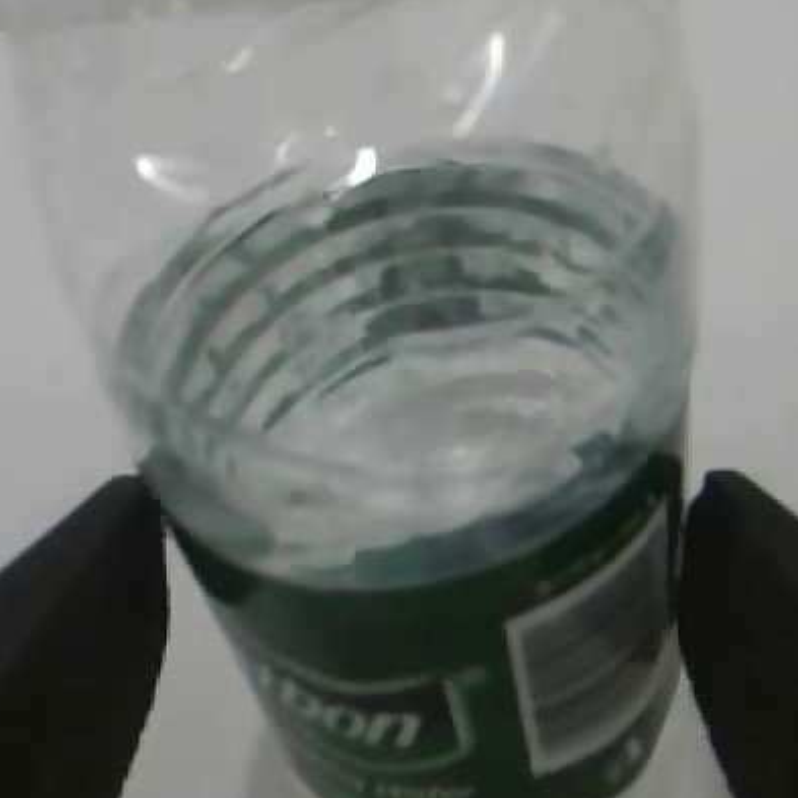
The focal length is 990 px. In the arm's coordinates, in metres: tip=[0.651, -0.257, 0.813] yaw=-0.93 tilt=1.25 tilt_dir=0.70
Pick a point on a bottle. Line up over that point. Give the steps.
Bottle: pixel (360, 112)
Going straight down, the gripper lands at: (460, 688)
Error right in the picture ≈ -0.024 m
Error up in the picture ≈ 0.189 m
Picture right, in the arm's axes = (cos(yaw), sin(yaw)) = (cos(-0.93), sin(-0.93)) = (0.598, -0.802)
Picture up, in the arm's axes = (-sin(yaw), cos(yaw)) = (0.802, 0.598)
Move = error right * picture right + error up * picture up = -0.024 * (0.598, -0.802) + 0.189 * (0.802, 0.598) = (0.137, 0.132) m
Target = tip + move = (0.651, -0.257) + (0.137, 0.132) = (0.788, -0.125) m
Length of the move = sqrt(0.137^2 + 0.132^2) = 0.190 m
Lined up before moving (within 0.02 m)? 0.190 >= 0.02, so no
